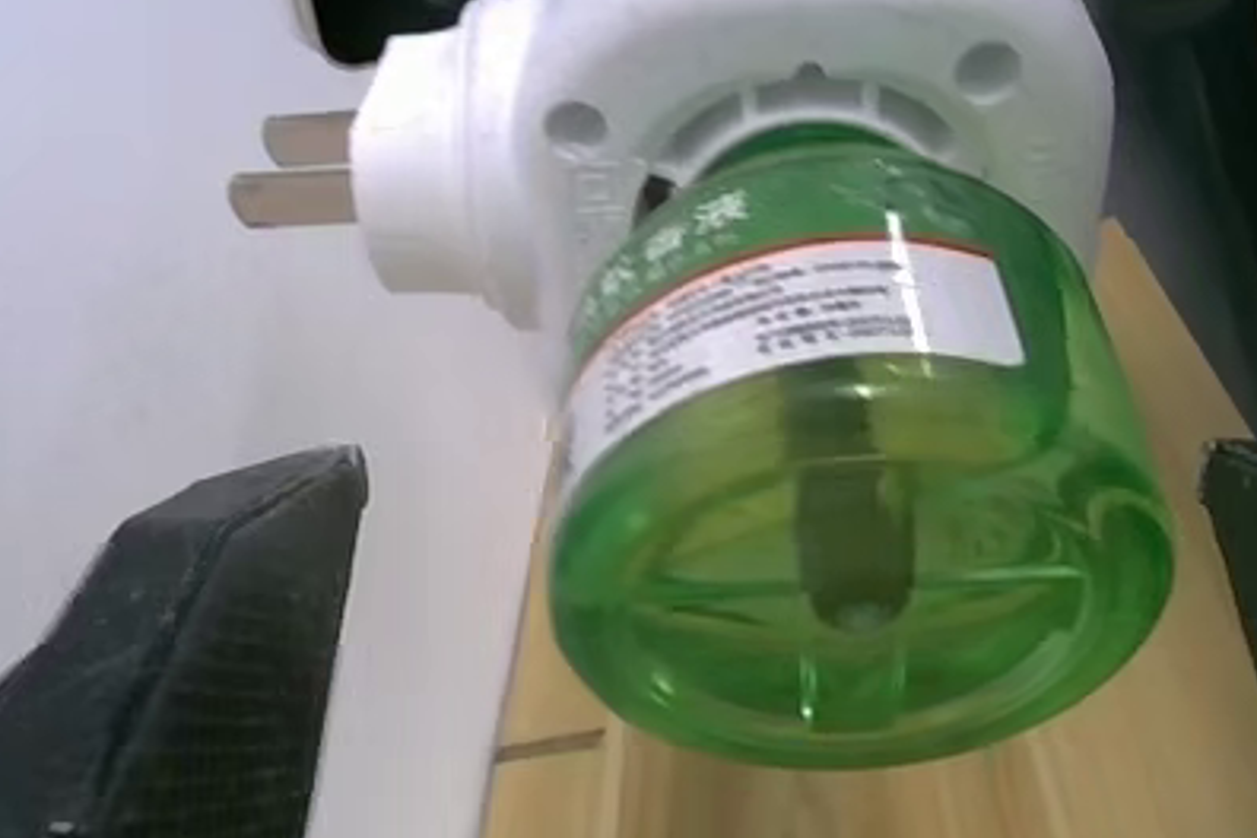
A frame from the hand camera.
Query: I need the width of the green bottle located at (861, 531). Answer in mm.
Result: 44
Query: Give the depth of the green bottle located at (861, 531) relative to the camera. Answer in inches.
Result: 3.6
